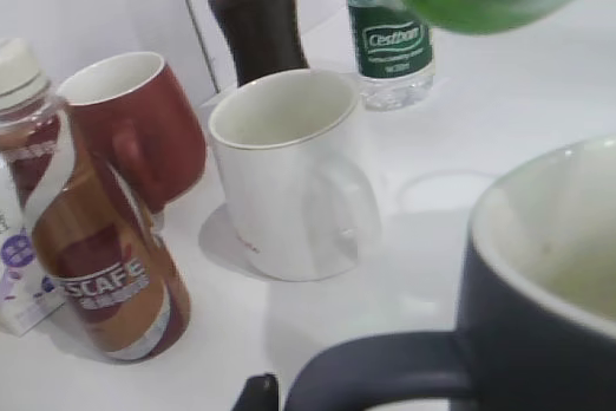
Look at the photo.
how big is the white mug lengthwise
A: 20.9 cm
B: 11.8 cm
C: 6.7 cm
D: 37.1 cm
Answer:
B
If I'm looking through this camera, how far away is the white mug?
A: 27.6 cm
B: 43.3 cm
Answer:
A
